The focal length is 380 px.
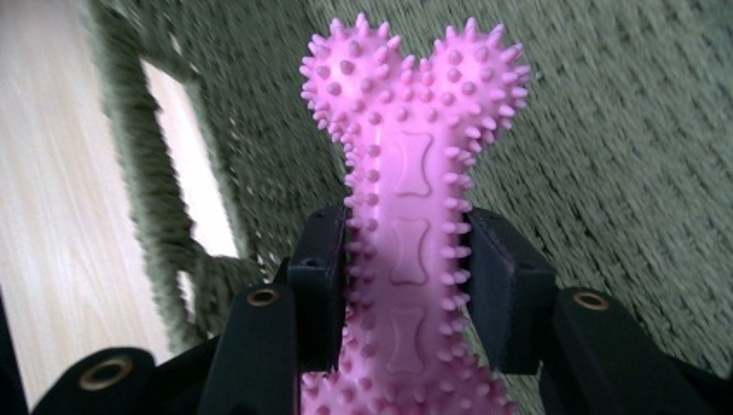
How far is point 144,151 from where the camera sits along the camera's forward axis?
10.8cm

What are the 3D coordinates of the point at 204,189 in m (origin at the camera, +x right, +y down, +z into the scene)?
(-0.103, -0.011, 0.240)

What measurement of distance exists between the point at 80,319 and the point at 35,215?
8.8 cm

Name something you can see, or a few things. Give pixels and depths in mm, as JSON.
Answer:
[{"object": "pink spiky bone-shaped toy", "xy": [415, 197], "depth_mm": 76}]

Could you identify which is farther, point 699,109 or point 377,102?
point 699,109

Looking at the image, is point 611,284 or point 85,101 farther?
point 85,101

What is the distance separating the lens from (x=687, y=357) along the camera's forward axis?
0.541 ft

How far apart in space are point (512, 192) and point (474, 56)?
123 millimetres

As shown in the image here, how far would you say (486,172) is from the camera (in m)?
0.19

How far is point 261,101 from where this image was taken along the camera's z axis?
0.23 metres

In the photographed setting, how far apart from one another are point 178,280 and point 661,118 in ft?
0.70

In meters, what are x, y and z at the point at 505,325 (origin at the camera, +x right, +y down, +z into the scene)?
(0.026, 0.022, 0.071)

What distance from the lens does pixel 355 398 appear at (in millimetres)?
74

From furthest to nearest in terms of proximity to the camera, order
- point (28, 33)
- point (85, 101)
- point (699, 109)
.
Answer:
point (28, 33)
point (85, 101)
point (699, 109)

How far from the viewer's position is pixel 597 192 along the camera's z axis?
0.18 meters

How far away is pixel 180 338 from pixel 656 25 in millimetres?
238

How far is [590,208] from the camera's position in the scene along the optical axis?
17.9 cm

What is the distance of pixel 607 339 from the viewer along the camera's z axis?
0.06 metres
